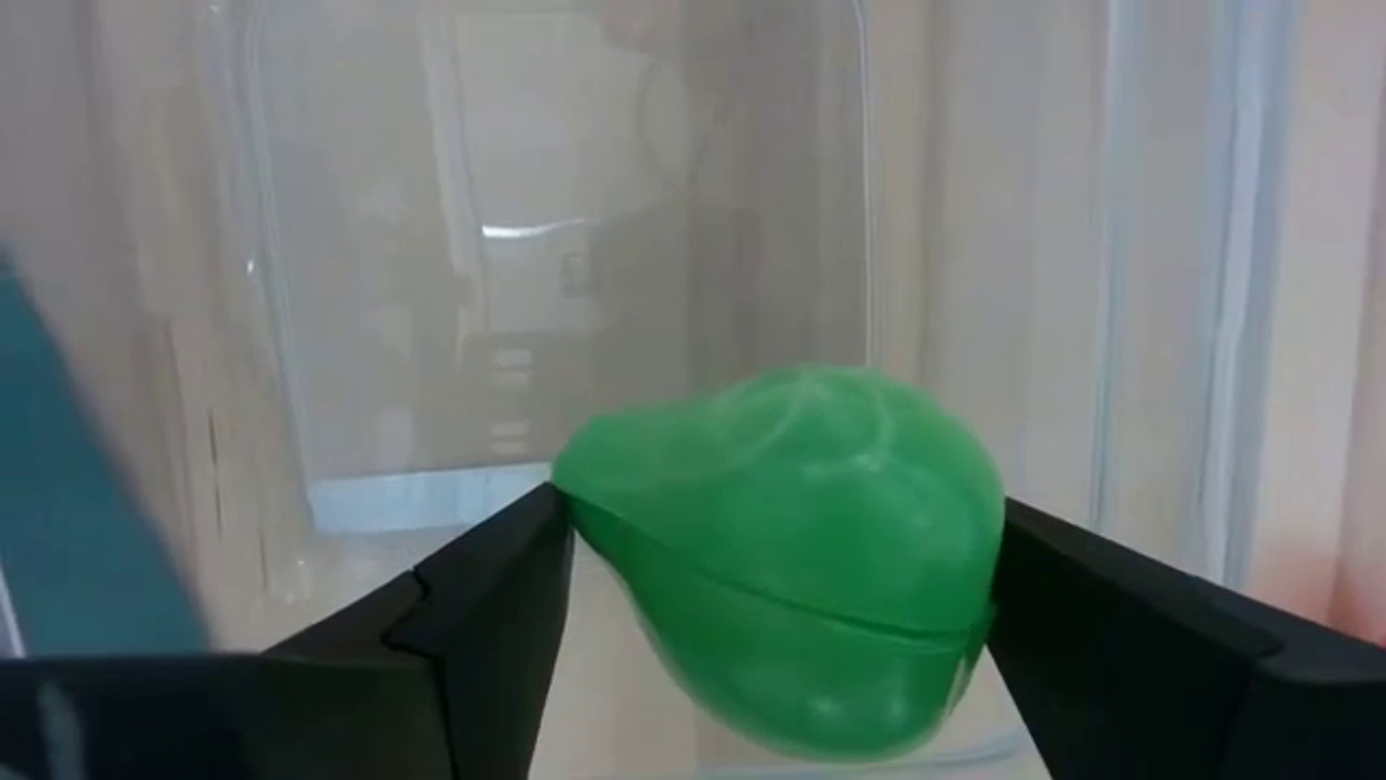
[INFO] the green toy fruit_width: 47 millimeters
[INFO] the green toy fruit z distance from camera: 78 millimeters
